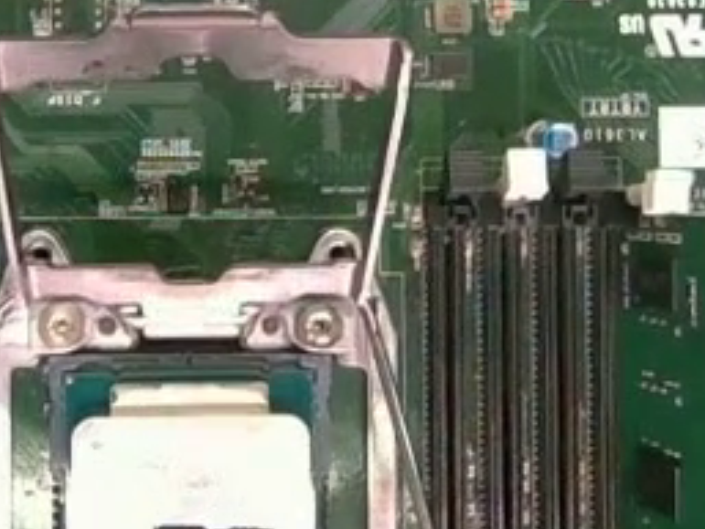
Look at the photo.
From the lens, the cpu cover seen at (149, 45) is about 19.6 cm away.
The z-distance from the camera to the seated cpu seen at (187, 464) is 19.5 cm.
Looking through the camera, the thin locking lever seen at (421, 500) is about 20.8 cm away.
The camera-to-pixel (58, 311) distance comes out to 19.2 cm.
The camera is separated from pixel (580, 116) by 21.1 cm.
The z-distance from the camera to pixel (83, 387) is 19.3 cm.
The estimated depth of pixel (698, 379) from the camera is 18.9 cm.
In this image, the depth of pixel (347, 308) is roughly 20.1 cm.
